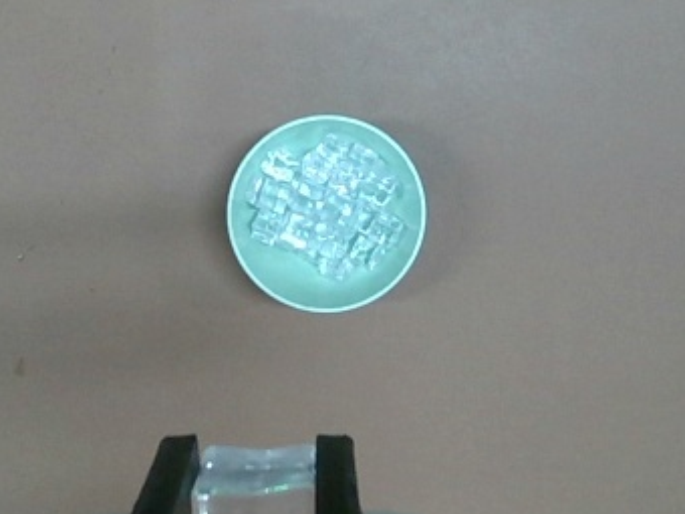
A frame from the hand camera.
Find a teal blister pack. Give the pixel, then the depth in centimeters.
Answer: not in this picture
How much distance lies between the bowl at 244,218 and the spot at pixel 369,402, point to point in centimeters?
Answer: 17.9
